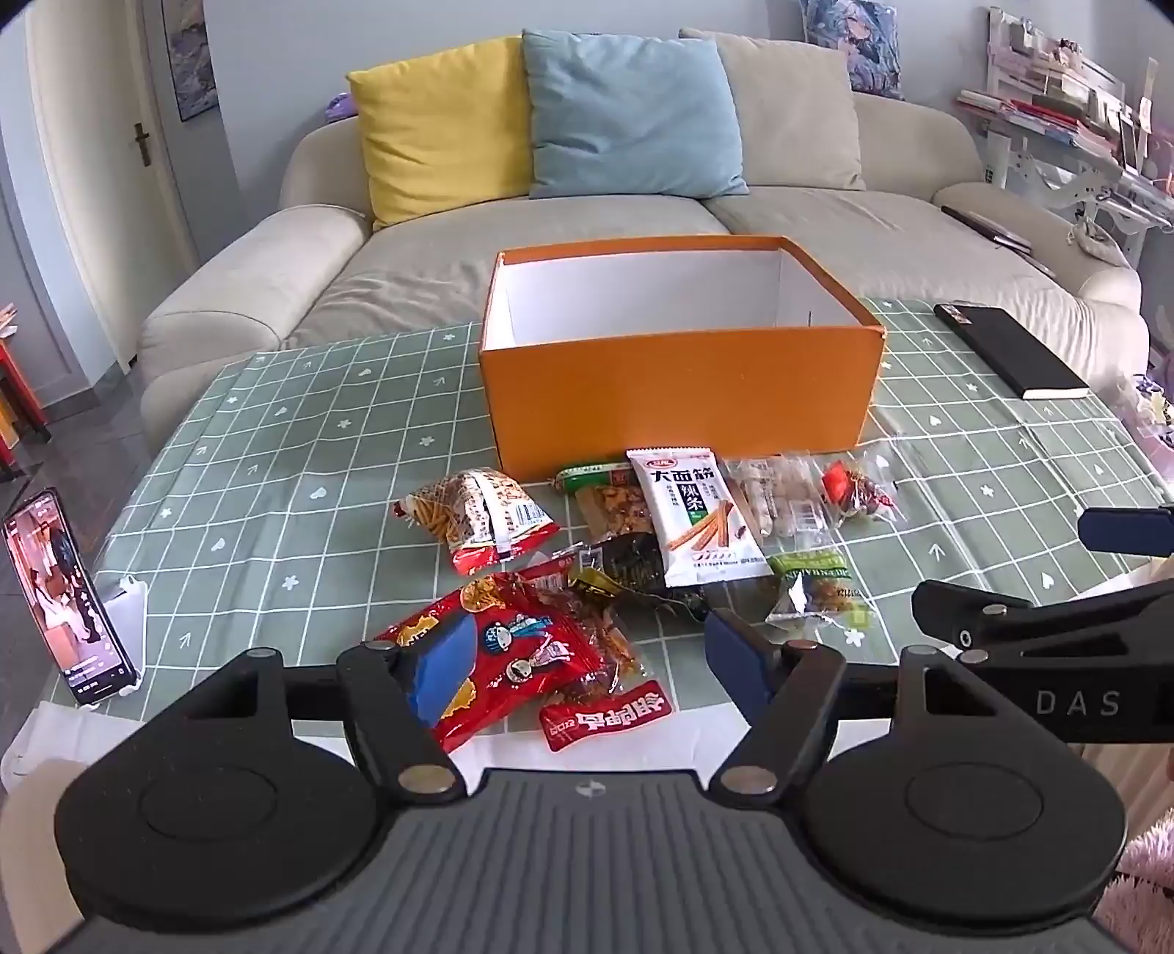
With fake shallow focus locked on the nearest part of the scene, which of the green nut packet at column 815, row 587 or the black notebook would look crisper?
the green nut packet

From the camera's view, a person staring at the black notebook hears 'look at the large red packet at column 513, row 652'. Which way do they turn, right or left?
left

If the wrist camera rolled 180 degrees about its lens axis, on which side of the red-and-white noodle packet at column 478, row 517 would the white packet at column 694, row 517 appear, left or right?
left

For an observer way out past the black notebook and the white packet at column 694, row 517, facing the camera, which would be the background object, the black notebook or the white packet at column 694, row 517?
the white packet

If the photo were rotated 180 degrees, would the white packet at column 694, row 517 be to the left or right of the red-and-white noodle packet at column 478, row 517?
left

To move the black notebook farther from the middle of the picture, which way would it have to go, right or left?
right

